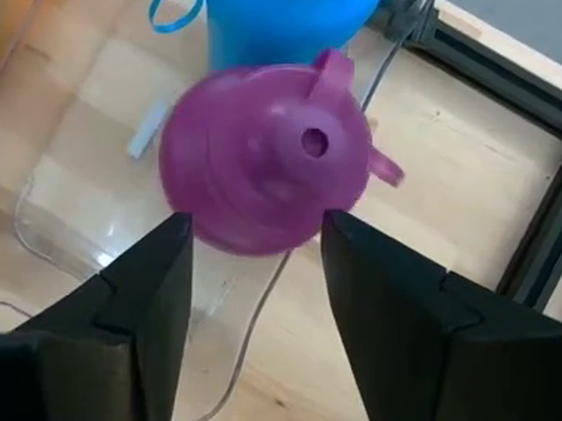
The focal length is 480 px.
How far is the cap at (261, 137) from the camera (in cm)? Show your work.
Actual size ≈ 6.1 cm
Edges: (231, 69), (308, 239)
Size in the image = √((308 - 231)² + (239 - 69)²) = 187 px
Distance = focal length × actual size / size in the image = 480 × 6.1 / 187 = 15.7 cm
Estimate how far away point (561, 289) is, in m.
0.303
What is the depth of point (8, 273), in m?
0.306
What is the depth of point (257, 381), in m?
0.300
